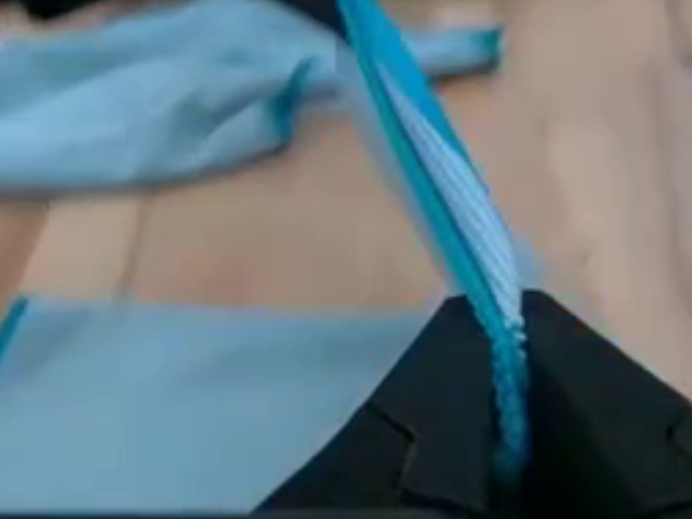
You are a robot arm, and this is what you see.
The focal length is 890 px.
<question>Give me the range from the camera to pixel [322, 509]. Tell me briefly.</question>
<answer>Estimated at 5.9 centimeters.</answer>
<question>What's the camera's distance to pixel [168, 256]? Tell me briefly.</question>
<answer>Approximately 38.7 centimeters.</answer>
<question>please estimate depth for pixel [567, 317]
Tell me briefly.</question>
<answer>Roughly 9.7 centimeters from the viewpoint.</answer>
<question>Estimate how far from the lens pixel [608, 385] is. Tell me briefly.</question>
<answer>Depth: 7.8 centimeters.</answer>
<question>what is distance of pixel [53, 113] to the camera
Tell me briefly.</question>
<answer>It's about 45.6 centimeters away.</answer>
